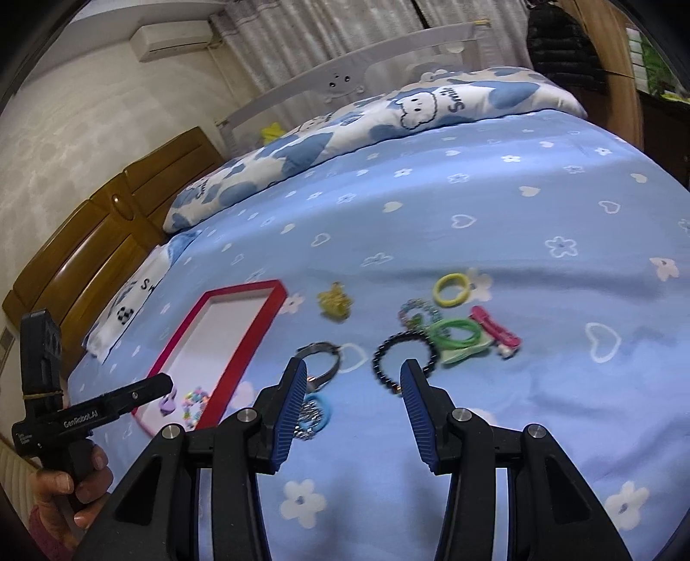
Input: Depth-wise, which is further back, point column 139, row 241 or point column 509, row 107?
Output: Point column 139, row 241
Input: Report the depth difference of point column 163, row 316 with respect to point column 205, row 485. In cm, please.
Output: 39.7 cm
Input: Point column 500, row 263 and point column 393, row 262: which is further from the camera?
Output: Point column 393, row 262
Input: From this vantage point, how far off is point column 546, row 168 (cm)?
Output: 36.2 cm
